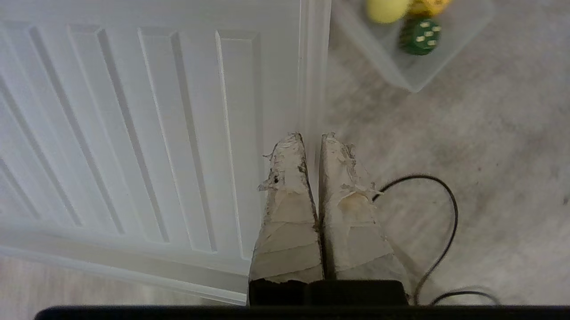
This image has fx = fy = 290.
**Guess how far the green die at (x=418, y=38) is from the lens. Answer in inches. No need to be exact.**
19in

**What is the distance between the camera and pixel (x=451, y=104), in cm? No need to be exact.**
55cm

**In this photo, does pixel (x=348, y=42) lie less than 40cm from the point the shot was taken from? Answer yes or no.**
no

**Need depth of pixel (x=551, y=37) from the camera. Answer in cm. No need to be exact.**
56cm

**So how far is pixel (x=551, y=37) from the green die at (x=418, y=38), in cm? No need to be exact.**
31cm

